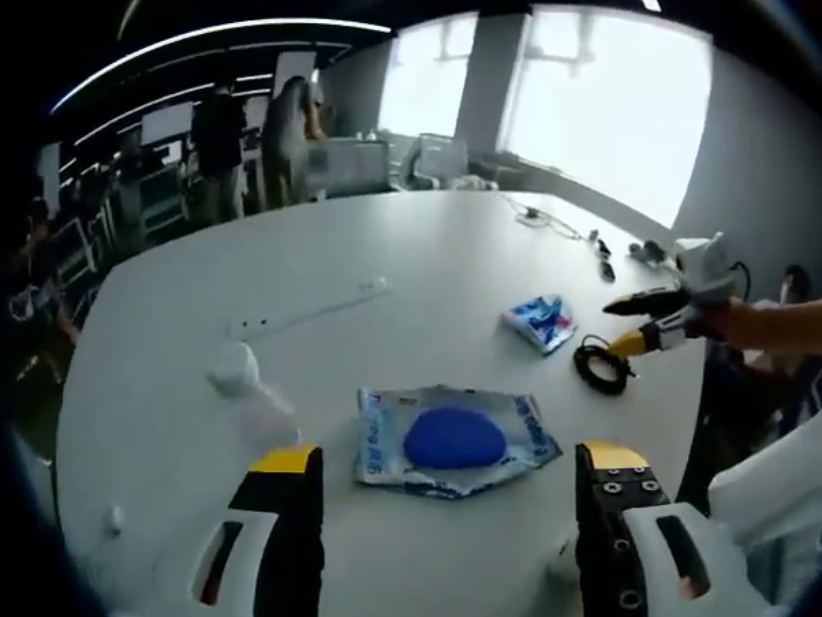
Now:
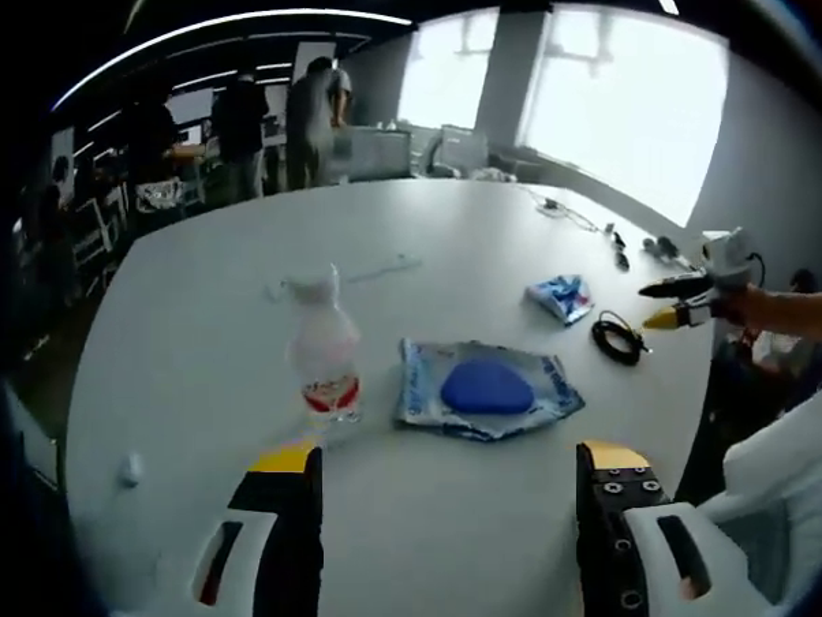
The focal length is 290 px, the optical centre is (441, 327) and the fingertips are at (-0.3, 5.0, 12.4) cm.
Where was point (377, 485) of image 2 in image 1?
[339, 546]
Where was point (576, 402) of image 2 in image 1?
[553, 450]
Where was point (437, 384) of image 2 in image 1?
[399, 437]
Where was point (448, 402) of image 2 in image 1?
[411, 457]
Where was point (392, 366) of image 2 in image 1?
[350, 417]
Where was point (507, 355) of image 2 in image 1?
[477, 398]
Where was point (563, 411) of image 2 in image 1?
[538, 461]
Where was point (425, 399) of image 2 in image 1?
[386, 455]
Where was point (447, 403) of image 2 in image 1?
[409, 458]
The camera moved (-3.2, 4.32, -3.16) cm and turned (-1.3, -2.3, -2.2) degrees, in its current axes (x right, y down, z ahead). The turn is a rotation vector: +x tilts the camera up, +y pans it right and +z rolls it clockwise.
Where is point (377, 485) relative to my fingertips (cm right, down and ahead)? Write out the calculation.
Match in image 1: (339, 546)
Lens distortion: too large to triangulate
Estimated depth ≈ 23.4 cm
Right of the camera ≈ -5.9 cm
Down from the camera ≈ 14.5 cm
From the fingertips = (right, down, depth) - fingertips = (-5.9, 14.5, 23.4) - (-0.3, 5.0, 12.4) = (-5.6, 9.5, 11.0) cm
Would closing now pinch that exact spot? no
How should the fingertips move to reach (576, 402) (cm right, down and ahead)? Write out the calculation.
Match in image 1: (553, 450)
Lens distortion: too large to triangulate
Estimated depth ≈ 30.9 cm
Right of the camera ≈ 16.0 cm
Down from the camera ≈ 8.8 cm
From the fingertips = (right, down, depth) - fingertips = (16.0, 8.8, 30.9) - (-0.3, 5.0, 12.4) = (16.3, 3.8, 18.5) cm
Would closing now pinch that exact spot? no
